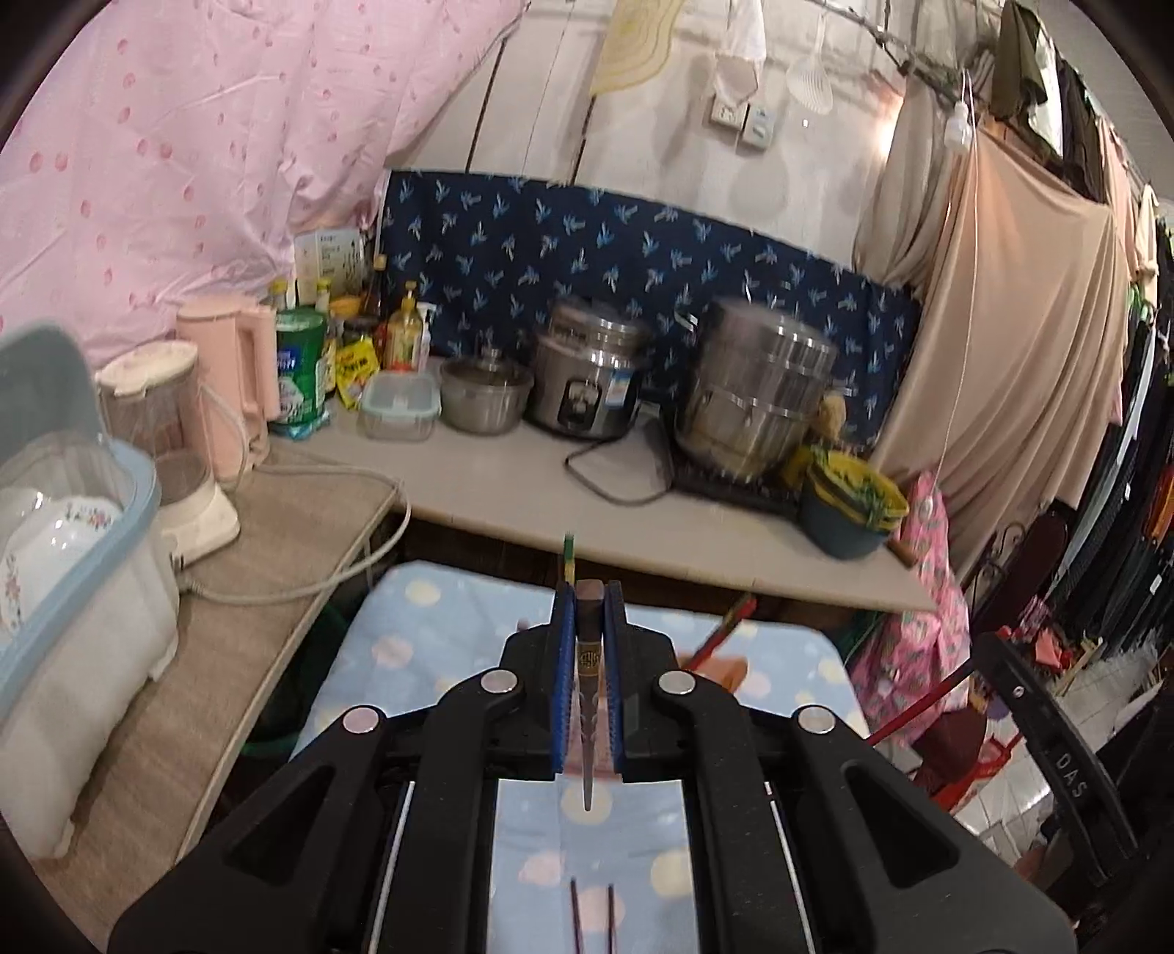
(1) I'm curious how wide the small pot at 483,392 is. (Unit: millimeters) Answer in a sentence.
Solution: The span of the small pot at 483,392 from edge to edge is 172 mm.
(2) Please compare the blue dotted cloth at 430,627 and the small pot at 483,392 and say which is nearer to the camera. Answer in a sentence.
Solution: Between the blue dotted cloth at 430,627 and the small pot at 483,392, the lens is nearest to the blue dotted cloth.
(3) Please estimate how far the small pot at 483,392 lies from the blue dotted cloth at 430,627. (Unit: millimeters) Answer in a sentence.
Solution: As the crow flies, the small pot at 483,392 to the blue dotted cloth at 430,627 is 461 mm.
